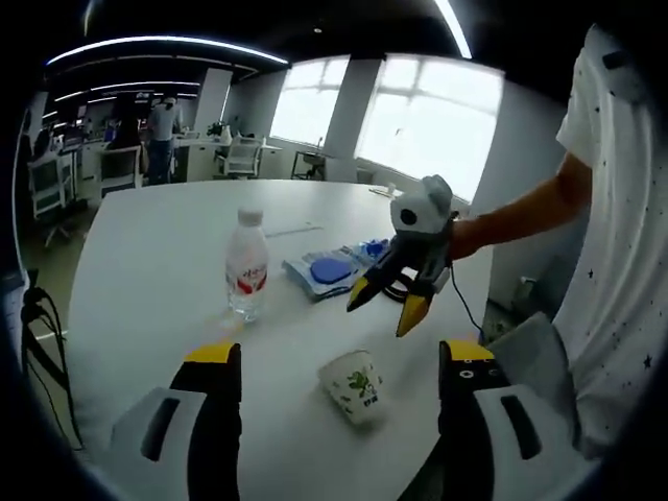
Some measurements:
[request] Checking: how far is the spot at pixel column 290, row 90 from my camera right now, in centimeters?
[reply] It's roughly 363.0 cm from the lens.
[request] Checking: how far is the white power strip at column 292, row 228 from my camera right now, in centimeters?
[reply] It's roughly 65.2 cm from the lens.
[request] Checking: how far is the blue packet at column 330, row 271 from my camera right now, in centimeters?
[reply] It's roughly 47.8 cm from the lens.
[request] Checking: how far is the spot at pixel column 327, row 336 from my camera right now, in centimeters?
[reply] It's roughly 32.7 cm from the lens.
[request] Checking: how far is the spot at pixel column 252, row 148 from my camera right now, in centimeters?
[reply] It's roughly 272.8 cm from the lens.
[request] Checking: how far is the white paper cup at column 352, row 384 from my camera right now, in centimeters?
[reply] It's roughly 20.5 cm from the lens.
